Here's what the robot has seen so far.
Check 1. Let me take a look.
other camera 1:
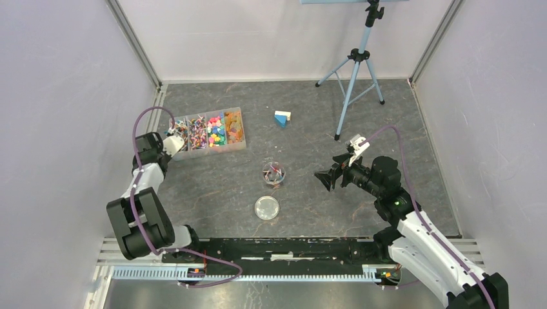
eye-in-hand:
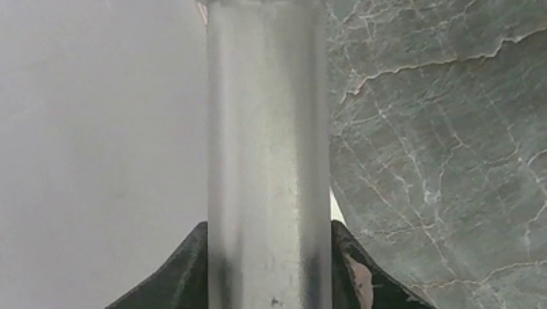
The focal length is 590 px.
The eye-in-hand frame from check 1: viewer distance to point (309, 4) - 121 mm.
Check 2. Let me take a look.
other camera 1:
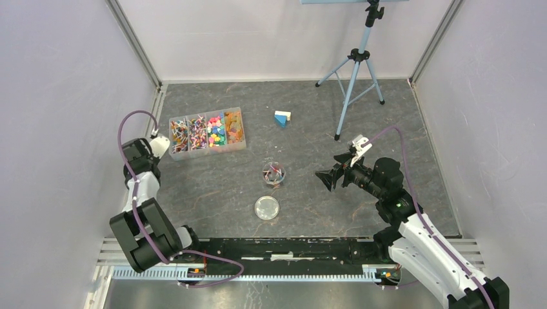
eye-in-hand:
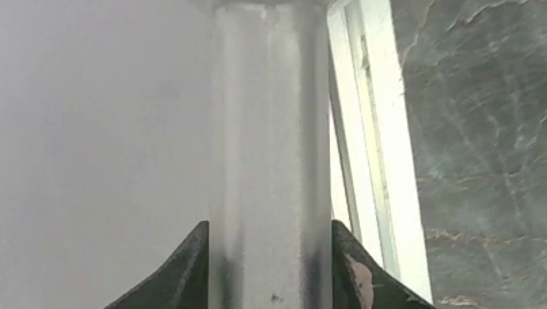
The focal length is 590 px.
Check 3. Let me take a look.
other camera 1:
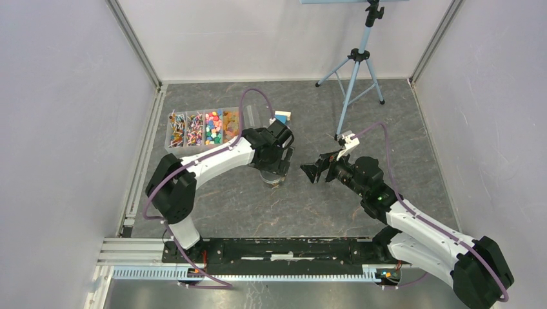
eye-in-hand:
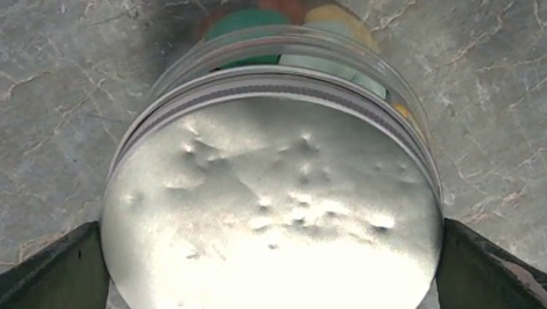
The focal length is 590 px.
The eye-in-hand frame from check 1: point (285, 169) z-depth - 118 mm.
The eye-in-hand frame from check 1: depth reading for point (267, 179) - 117 mm.
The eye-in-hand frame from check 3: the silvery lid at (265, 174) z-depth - 128 mm.
